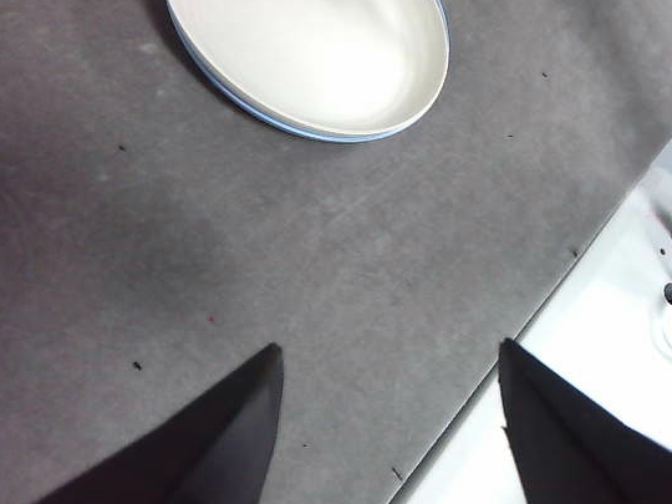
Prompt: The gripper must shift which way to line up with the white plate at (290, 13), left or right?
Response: Left.

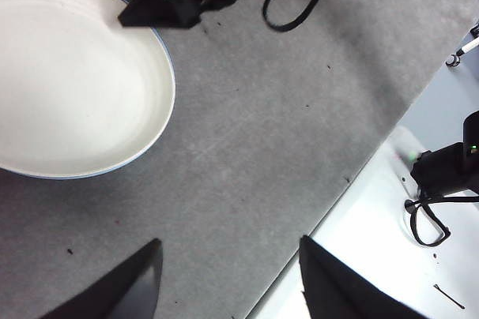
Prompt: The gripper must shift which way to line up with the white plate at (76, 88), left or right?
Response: Left.

